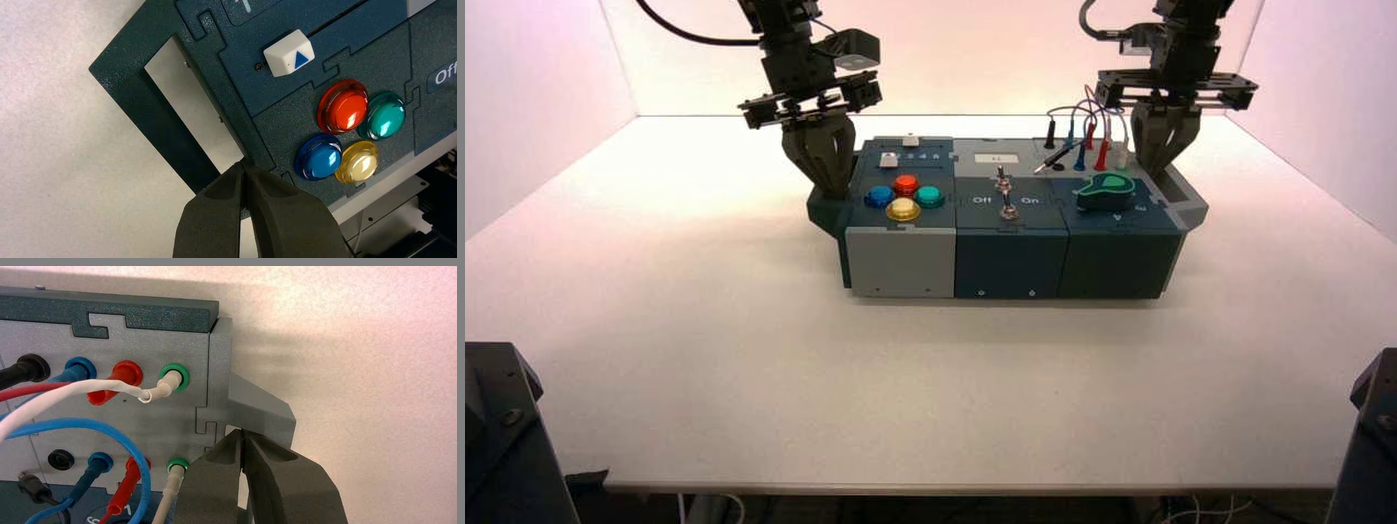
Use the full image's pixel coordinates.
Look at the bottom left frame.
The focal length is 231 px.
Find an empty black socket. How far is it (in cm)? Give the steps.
Position in the image: (60, 458)
Opposite edges: (47, 460), (74, 460)
Span in pixels = 74 - 47 = 27 px
Actual span ≈ 1.7 cm
Depth = focal length × actual span / span in pixels = 231 × 1.7 / 27 = 14.5 cm
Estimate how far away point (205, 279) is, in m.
0.168
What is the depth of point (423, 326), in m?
0.176
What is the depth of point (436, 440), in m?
0.219
